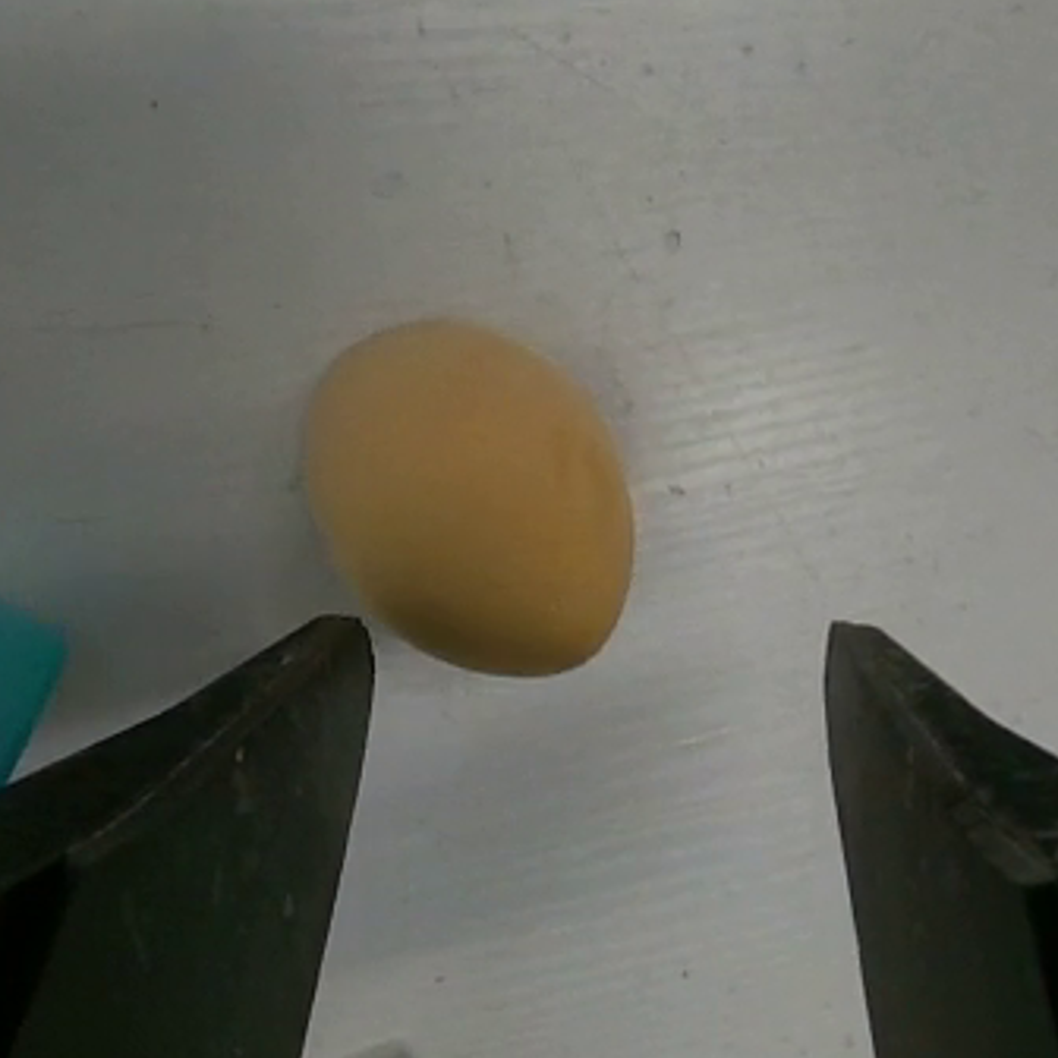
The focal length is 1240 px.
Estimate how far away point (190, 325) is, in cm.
16.6
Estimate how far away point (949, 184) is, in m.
0.189
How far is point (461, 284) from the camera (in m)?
0.174
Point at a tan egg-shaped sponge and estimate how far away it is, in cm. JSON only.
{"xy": [461, 467], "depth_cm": 14.9}
